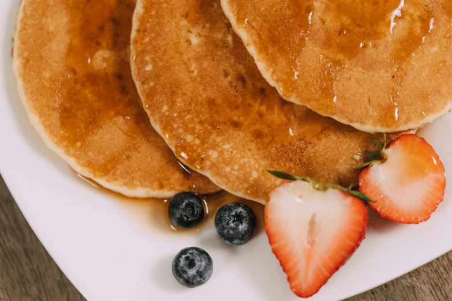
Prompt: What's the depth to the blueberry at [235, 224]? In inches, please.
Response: 8.1 in.

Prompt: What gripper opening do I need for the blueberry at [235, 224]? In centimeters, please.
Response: 1.6 cm.

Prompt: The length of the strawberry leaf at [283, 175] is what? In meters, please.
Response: 0.012 m.

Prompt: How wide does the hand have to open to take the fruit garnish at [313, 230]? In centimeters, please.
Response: 3.4 cm.

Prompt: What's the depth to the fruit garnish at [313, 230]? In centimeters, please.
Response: 18.7 cm.

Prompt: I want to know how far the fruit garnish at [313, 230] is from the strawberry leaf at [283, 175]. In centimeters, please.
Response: 2.2 cm.

